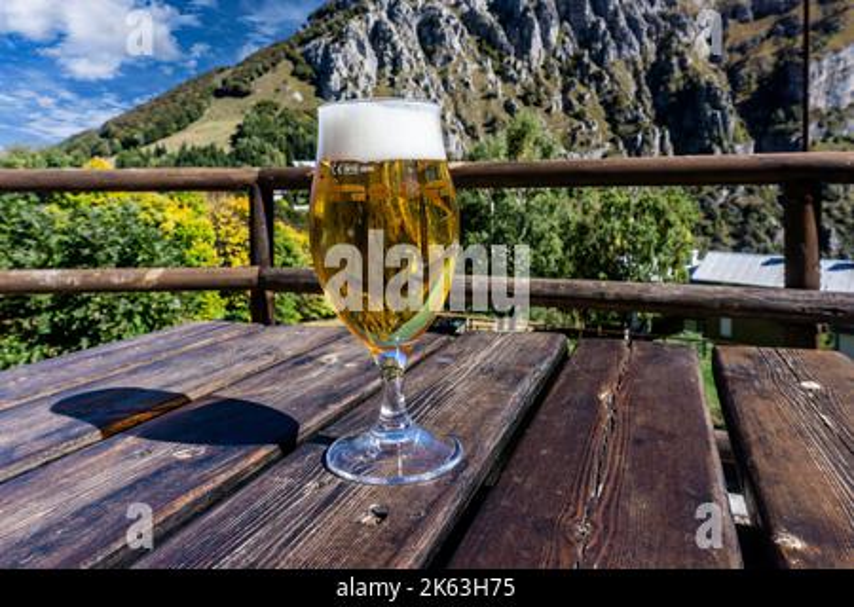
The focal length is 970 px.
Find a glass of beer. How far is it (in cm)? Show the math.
Pixel: (386, 266)
Edges: (378, 99), (397, 482)
Apparent size = sqrt((397 - 378)^2 + (482 - 99)^2) = 383 px
True size ≈ 18.5 cm
Distance from the camera = focal length * true size / apparent size = 970 * 18.5 / 383 = 46.9 cm
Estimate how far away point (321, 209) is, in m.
0.471
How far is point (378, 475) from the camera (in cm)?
45.7
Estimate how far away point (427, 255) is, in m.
0.465
